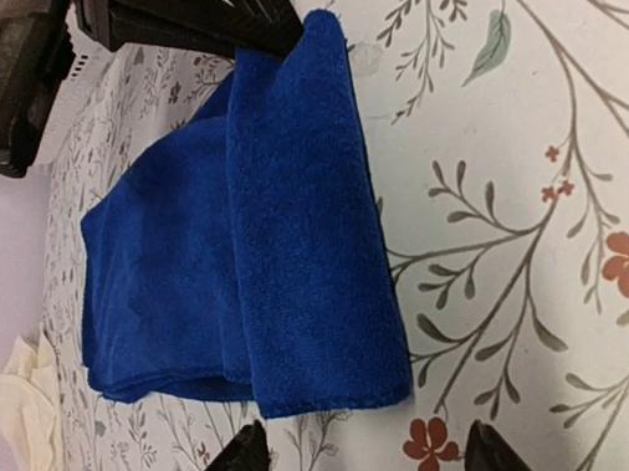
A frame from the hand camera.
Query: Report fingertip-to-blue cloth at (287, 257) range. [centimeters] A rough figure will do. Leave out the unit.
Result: 6
